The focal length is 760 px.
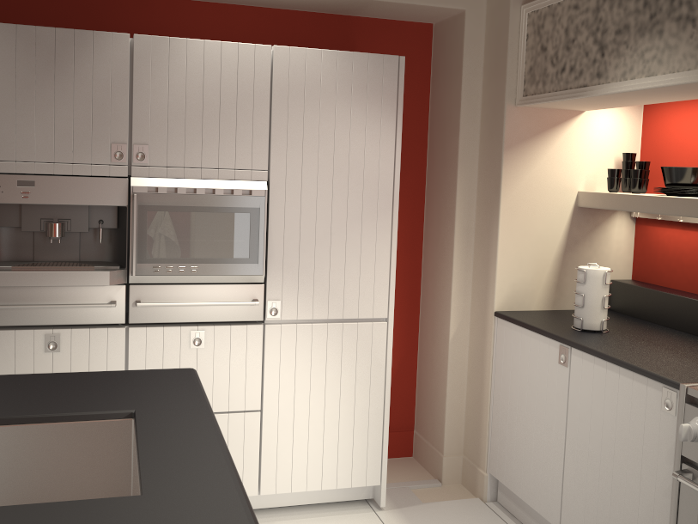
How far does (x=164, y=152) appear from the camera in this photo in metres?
3.36

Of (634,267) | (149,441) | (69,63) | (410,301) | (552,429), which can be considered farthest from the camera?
(410,301)

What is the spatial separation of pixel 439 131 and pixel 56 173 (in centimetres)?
213

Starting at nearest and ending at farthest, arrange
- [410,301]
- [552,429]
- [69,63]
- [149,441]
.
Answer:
[149,441] → [69,63] → [552,429] → [410,301]

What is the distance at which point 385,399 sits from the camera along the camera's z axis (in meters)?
3.84

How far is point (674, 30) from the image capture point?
2.81 meters

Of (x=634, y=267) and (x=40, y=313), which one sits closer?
(x=40, y=313)

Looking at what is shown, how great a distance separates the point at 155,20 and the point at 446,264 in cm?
206

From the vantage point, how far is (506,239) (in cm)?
396

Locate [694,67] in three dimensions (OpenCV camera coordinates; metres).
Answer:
(1.23, -0.69, 2.72)

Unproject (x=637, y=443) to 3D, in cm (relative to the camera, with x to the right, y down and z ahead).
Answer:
(109, 69, 294)

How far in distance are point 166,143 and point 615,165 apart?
2.36 meters

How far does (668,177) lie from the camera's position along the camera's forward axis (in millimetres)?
3560

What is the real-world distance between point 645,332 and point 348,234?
146 centimetres

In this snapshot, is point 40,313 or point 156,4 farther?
point 156,4

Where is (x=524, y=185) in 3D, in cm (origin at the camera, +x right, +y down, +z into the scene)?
(91, -40, 396)

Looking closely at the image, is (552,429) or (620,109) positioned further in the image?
(620,109)

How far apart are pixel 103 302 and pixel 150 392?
122 centimetres

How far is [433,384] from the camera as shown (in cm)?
444

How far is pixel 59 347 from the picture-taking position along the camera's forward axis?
333 centimetres

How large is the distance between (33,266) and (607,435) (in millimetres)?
2507

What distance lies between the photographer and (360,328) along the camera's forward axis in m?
3.75

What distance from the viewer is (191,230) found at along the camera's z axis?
3420 mm
